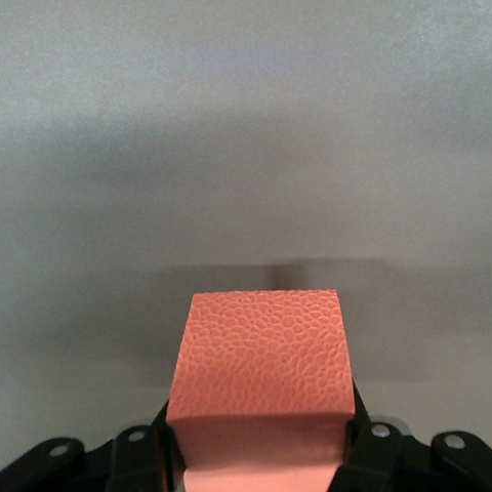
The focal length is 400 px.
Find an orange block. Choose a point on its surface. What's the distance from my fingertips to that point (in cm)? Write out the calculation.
Where the fingertips would meet: at (268, 392), depth ~ 16.4 cm
Orange block: at (261, 409), depth ~ 11.3 cm
Forward = object depth - fingertip depth = 11.3 - 16.4 = -5.1 cm
Right of the fingertips ~ 0.1 cm
Down from the fingertips ~ -1.3 cm
Total distance = sqrt(forward**2 + right**2 + down**2) = sqrt((-5.1)**2 + 0.1**2 + (-1.3)**2) = 5.3 cm
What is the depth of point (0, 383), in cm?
26.1
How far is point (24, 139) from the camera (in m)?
0.199
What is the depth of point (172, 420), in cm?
11.9
